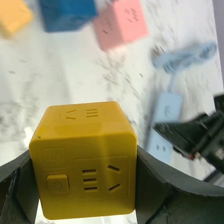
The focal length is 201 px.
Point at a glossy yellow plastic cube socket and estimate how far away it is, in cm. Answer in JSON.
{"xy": [83, 158], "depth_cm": 10.9}
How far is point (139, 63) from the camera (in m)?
0.400
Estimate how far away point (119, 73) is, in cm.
37.0
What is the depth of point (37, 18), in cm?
28.5
